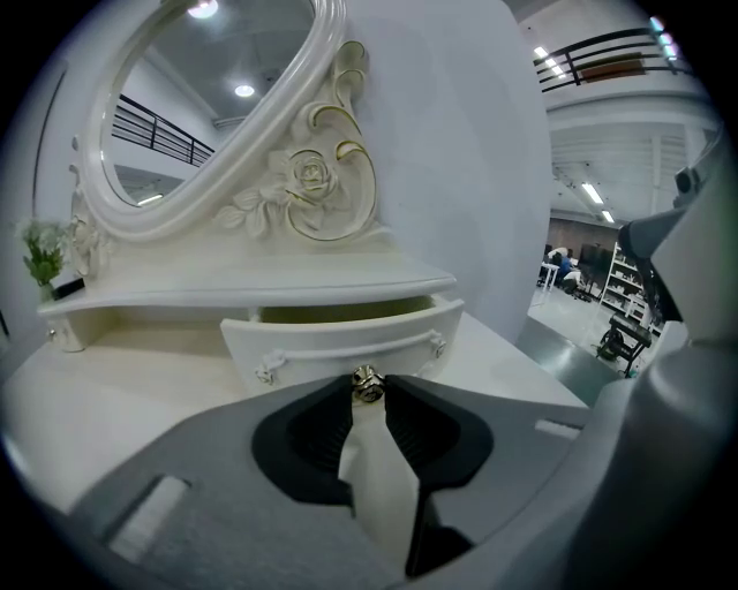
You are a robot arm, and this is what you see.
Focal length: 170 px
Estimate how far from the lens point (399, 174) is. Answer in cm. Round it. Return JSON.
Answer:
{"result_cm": 25}
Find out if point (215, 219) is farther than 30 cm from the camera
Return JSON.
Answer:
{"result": false}
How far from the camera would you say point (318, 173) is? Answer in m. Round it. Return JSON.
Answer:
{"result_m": 0.18}
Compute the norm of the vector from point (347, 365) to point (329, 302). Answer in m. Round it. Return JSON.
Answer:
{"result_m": 0.04}
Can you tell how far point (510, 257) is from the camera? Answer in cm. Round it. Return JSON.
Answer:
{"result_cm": 38}
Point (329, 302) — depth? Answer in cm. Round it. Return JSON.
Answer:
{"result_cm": 11}
